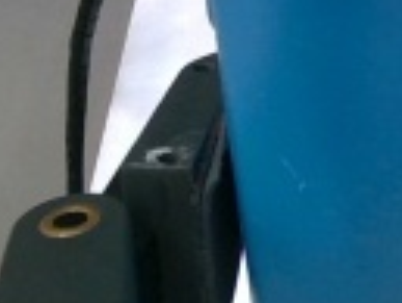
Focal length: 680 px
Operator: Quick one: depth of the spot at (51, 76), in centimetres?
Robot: 148.3 cm
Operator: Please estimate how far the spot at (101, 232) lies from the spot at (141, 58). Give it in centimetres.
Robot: 36.9 cm
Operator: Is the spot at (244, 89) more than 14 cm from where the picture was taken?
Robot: No
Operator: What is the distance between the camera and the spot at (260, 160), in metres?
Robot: 0.069 m
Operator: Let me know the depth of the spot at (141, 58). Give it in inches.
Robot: 17.1 in
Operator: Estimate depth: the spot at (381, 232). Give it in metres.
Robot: 0.065 m
